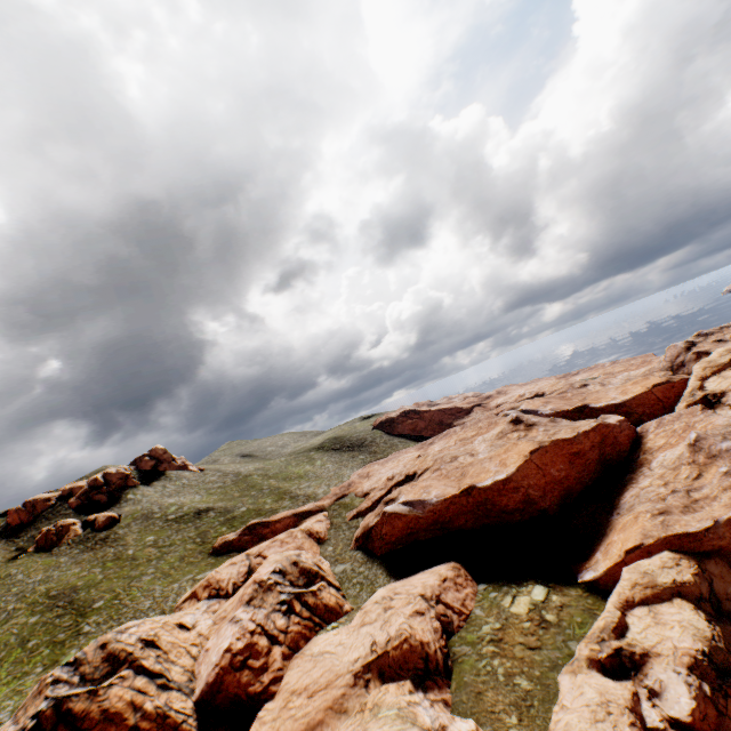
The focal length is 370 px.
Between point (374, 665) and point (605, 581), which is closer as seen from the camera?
point (374, 665)

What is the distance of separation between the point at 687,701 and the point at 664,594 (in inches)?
293

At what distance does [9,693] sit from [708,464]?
71.0 metres

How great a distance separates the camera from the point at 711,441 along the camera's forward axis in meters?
38.0

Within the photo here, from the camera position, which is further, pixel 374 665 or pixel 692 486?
pixel 692 486

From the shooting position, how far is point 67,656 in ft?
123

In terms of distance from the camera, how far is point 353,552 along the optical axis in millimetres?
48094

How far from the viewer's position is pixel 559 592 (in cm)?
3469

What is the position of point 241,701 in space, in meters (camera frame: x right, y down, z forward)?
(-9.70, 26.32, 28.59)

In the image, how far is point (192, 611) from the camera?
3969 centimetres

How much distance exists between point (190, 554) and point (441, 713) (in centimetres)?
4299

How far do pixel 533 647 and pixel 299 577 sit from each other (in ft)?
74.0

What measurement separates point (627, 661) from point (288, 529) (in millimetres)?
43238

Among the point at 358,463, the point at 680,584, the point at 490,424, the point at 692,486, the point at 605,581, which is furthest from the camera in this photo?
the point at 358,463

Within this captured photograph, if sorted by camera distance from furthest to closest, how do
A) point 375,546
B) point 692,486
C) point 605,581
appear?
point 375,546 → point 692,486 → point 605,581

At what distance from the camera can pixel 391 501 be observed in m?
49.4

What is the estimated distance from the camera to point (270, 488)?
72.9m

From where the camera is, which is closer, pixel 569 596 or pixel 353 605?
pixel 569 596

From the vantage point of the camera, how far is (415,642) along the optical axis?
28922 mm

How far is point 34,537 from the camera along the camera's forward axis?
210 ft

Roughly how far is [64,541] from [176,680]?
46626 mm

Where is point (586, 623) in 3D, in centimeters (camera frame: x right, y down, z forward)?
(1870, 2179, 3092)

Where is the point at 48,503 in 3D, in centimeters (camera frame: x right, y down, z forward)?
(-6162, 2676, 7106)
